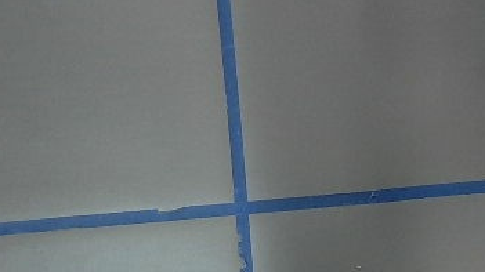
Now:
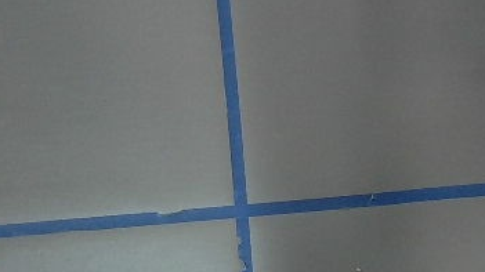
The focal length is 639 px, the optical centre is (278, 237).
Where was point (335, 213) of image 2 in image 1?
[335, 210]
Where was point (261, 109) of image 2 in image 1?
[261, 106]
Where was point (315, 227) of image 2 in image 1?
[315, 224]
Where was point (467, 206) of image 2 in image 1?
[468, 203]
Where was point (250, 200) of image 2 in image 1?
[250, 198]
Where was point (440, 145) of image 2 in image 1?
[440, 142]
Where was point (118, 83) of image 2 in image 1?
[117, 80]
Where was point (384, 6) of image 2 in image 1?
[385, 2]
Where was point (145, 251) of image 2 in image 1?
[145, 249]
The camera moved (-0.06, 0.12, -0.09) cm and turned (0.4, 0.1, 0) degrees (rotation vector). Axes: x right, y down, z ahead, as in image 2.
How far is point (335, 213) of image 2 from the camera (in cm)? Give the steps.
Match in image 1: (335, 210)
Lens distortion: small
Corrected for the turn = (335, 210) rotated by (-0.4, -0.1, 0) degrees = (334, 214)
Disparity in x = 334 − 335 = -1 px, too small to triangulate
Depth by eye ≈ 49.5 cm
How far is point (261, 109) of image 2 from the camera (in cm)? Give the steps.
Match in image 1: (261, 106)
Lens distortion: small
Corrected for the turn = (261, 106) rotated by (-0.4, -0.1, 0) degrees = (260, 111)
Disparity in y = 111 − 109 = 2 px, too small to triangulate
Depth by eye ≈ 48.8 cm
